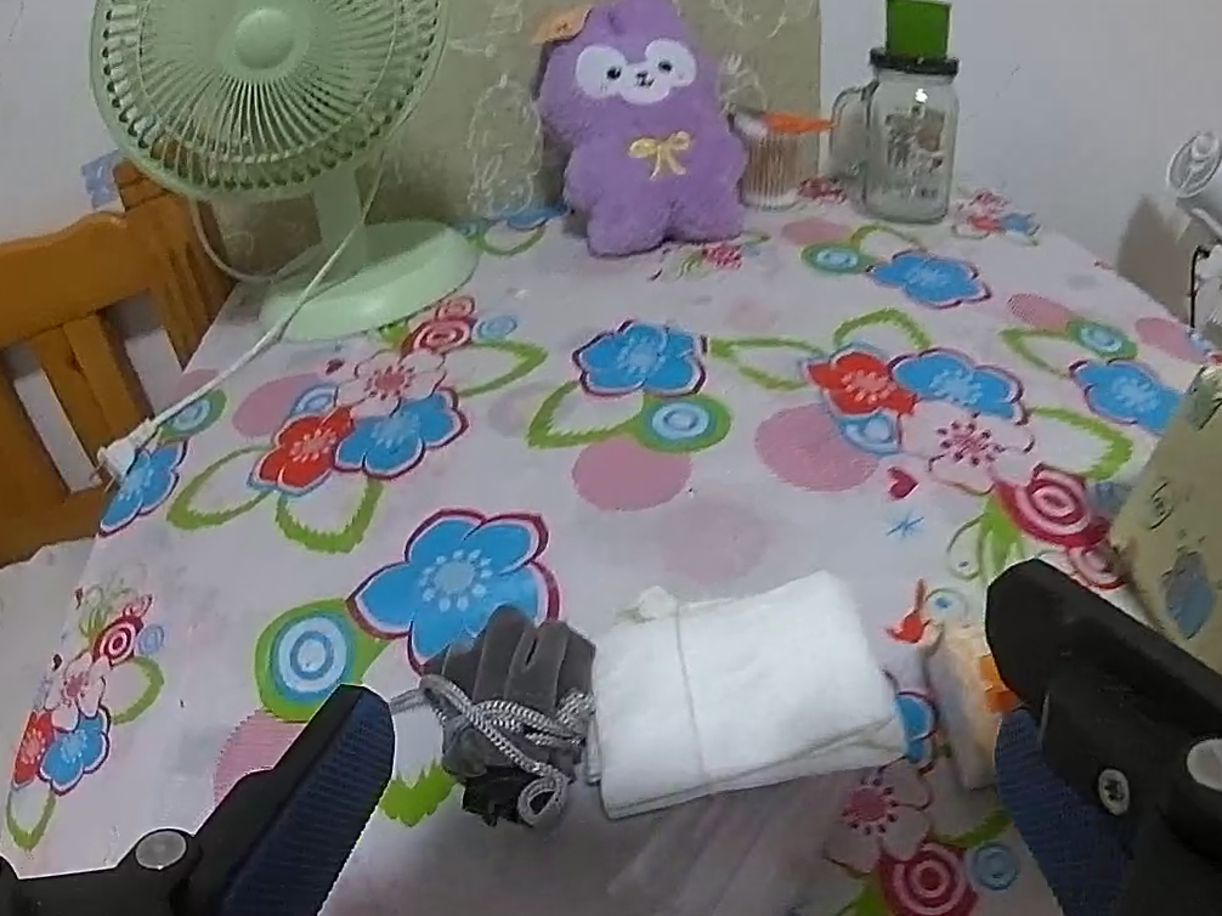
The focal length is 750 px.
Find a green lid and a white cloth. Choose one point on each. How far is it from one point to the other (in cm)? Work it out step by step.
Green lid: at (914, 24), depth ≈ 47.7 cm
White cloth: at (725, 694), depth ≈ 20.8 cm
Gap across the image ≈ 44.2 cm
Depth gap = 47.7 − 20.8 = 26.9 cm
Distance = √(gap across the image² + depth gap²) = √(44.2² + 26.9²) = 51.7 cm
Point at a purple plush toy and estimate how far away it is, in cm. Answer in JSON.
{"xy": [637, 118], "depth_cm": 49.5}
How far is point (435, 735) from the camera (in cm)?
23.7
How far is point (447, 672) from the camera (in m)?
0.215
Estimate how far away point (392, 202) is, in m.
0.592
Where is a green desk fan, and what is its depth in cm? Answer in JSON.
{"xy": [272, 13], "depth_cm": 29.1}
